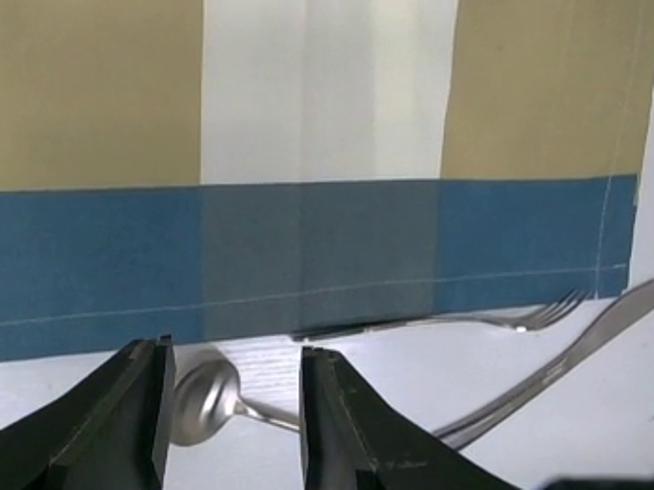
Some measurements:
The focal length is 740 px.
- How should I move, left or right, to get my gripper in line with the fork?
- right
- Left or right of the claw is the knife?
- right
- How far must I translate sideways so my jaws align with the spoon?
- left by 2.1 cm
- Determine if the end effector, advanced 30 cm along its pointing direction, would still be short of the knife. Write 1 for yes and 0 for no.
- 0
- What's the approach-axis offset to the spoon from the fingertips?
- 10.9 cm
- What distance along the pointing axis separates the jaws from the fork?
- 19.5 cm
